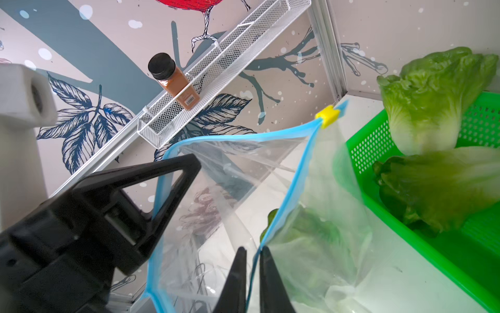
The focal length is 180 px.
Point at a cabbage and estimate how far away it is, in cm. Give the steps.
Location: (441, 83)
Opposite edges: (433, 53), (456, 140)
Size in pixels = sqrt((456 - 433)^2 + (140 - 53)^2) = 90 px
Real size: about 14.6 cm
Depth = focal length * real size / size in pixels = 180 * 14.6 / 90 = 29.2 cm
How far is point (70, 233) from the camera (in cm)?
8.6
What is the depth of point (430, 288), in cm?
27.2
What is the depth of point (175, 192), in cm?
14.6
